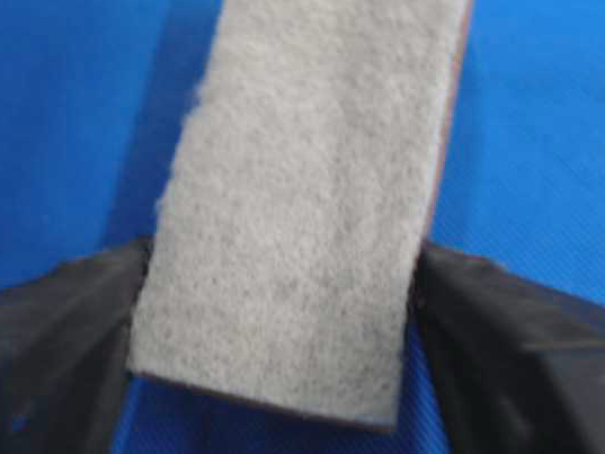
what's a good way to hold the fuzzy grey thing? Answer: squeeze it gently by its long sides
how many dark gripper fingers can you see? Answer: there are two, one on the left and one on the right.
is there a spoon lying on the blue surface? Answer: no, there's no spoon
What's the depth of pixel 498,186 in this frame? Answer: 15.3 cm
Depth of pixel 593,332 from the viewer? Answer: 10.0 cm
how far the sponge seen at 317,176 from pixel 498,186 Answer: 3.9 cm
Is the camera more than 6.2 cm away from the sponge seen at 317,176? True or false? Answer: true
